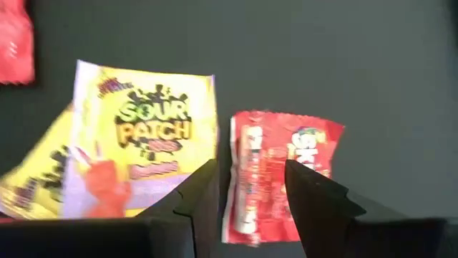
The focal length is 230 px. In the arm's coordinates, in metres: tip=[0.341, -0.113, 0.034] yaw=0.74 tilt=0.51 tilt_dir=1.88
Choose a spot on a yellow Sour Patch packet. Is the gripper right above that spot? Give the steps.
Yellow Sour Patch packet: pixel (144, 140)
Spot straight below the gripper: (239, 166)
Error right in the image ≈ -0.053 m
Error up in the image ≈ 0.015 m
Image right, in the arm's axes = (cos(yaw), sin(yaw)) = (cos(0.74), sin(0.74)) = (0.738, 0.674)
Image up, in the arm's axes = (-sin(yaw), cos(yaw)) = (-0.674, 0.738)
Move = error right × image right + error up × image up = -0.053 × (0.738, 0.674) + 0.015 × (-0.674, 0.738) = (-0.049, -0.025) m
New position = tip + move = (0.341, -0.113) + (-0.049, -0.025) = (0.292, -0.138) m
Length of the move = √((-0.049)² + (-0.025)²) = 0.055 m
Lined up (within 0.02 m)? 0.055 ≥ 0.02, so no
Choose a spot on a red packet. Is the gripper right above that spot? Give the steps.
Red packet: pixel (274, 137)
Spot straight below the gripper: (239, 166)
Error right in the image ≈ 0.022 m
Error up in the image ≈ 0.018 m
Image right, in the arm's axes = (cos(yaw), sin(yaw)) = (cos(0.74), sin(0.74)) = (0.738, 0.674)
Image up, in the arm's axes = (-sin(yaw), cos(yaw)) = (-0.674, 0.738)
Move = error right × image right + error up × image up = 0.022 × (0.738, 0.674) + 0.018 × (-0.674, 0.738) = (0.004, 0.028) m
New position = tip + move = (0.341, -0.113) + (0.004, 0.028) = (0.345, -0.085) m
Length of the move = √(0.004² + 0.028²) = 0.028 m
Lined up (within 0.02 m)? 0.028 ≥ 0.02, so no
